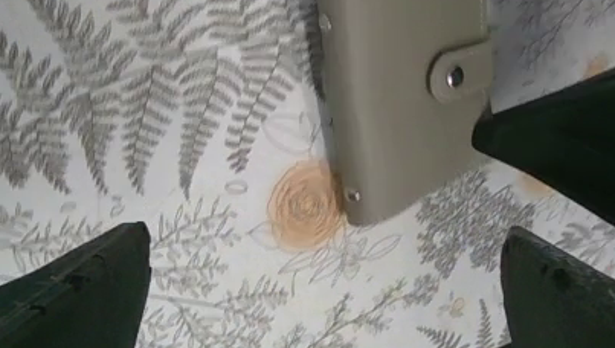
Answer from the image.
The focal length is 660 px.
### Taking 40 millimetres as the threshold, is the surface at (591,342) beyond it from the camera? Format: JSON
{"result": true}

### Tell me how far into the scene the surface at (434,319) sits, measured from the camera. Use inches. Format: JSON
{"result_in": 13.3}

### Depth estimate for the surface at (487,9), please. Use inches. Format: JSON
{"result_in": 11.7}

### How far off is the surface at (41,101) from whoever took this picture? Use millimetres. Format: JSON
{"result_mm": 212}

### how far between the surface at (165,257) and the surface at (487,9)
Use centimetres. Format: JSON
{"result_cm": 17.9}

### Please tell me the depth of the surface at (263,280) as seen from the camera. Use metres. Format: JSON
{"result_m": 0.276}

